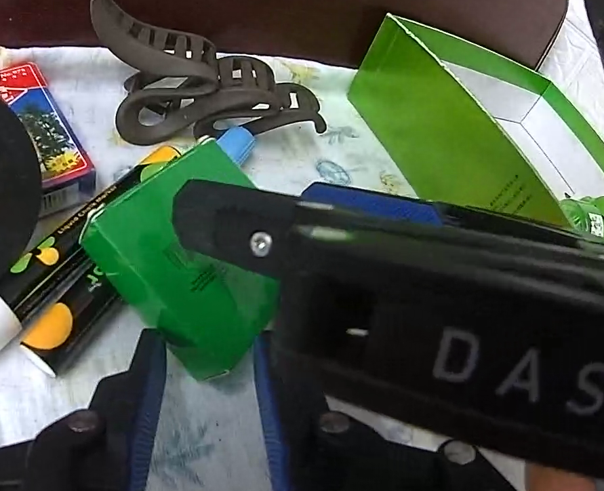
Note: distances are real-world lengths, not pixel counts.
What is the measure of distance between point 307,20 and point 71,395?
0.722 feet

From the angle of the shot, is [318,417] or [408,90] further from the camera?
[408,90]

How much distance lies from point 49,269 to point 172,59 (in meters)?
0.095

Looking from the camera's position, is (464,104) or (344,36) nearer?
(464,104)

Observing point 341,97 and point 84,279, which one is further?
point 341,97

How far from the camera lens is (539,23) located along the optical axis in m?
0.301

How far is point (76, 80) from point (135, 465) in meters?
0.179

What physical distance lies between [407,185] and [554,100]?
0.912ft

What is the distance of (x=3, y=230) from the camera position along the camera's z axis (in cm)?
9.7

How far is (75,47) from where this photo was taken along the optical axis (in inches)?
6.44

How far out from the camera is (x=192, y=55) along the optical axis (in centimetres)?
15.5

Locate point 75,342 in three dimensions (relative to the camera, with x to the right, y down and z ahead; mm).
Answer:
(-63, 28, 104)

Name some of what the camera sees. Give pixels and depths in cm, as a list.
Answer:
- card pack (46, 133): 13.3 cm
- white-capped black marker (13, 316): 9.5 cm
- open green carton (479, 133): 18.8 cm
- small green box (177, 263): 11.0 cm

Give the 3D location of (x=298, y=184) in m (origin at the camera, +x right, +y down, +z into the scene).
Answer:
(-0.001, -0.029, 0.197)

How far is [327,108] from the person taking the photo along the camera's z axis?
24.9cm

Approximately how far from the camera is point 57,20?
0.487 feet

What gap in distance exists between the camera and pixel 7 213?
0.096m

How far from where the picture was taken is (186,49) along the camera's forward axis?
15.8 centimetres
